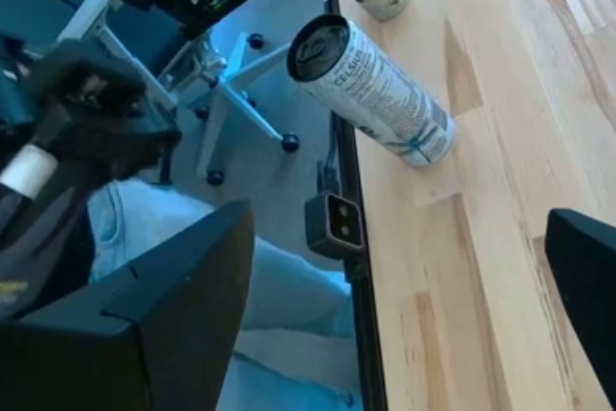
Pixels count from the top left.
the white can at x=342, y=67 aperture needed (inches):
2.1
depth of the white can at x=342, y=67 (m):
0.344
